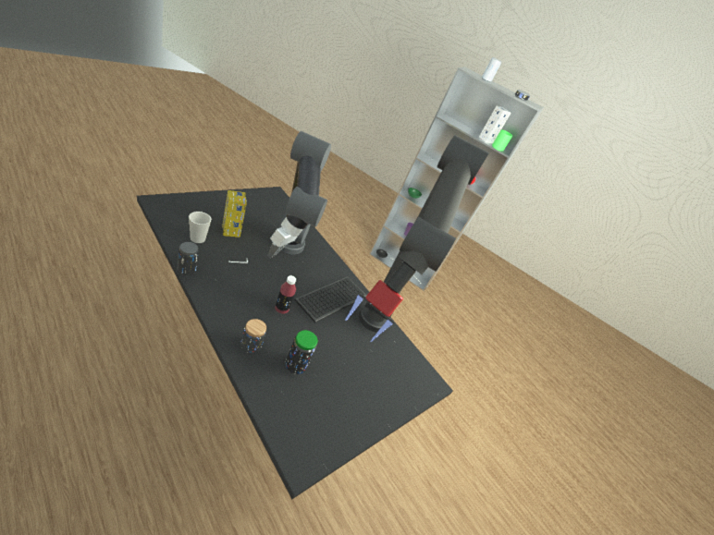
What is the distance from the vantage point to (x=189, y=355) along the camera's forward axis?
6.803 ft

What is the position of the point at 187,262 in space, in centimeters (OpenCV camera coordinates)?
(-60.8, -1.6, 138.6)

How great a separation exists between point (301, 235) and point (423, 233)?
0.822 meters

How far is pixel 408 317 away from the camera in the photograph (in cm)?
289.8

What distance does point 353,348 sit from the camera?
4.743 feet

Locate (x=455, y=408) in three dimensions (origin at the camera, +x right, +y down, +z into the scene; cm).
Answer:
(61.5, 88.4, 241.9)

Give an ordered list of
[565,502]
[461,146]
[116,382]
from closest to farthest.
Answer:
1. [461,146]
2. [116,382]
3. [565,502]

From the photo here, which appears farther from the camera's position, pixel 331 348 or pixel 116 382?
pixel 116 382

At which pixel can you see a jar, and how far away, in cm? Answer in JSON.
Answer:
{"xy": [253, 335], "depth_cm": 122.3}

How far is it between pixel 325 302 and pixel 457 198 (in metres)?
0.738

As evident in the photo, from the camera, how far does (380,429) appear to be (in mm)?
1239

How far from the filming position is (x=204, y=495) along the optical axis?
1630 millimetres

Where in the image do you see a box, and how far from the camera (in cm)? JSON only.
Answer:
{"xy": [234, 213], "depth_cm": 159.8}

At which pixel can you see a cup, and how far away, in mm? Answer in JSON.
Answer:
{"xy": [199, 229], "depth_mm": 1521}

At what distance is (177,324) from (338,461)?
1.457 metres

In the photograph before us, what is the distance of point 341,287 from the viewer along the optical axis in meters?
1.648

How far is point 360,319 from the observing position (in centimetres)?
155.5

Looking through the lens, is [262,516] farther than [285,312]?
Yes

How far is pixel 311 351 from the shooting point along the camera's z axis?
121.1 cm

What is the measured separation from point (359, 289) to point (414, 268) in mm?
742
